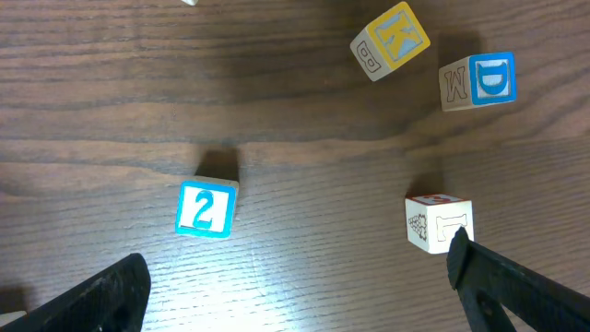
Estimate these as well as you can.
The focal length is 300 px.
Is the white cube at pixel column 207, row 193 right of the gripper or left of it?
left
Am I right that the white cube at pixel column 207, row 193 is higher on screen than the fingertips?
yes
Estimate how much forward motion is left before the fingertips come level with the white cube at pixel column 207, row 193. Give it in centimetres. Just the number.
6.9
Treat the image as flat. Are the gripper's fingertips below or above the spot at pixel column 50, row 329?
above
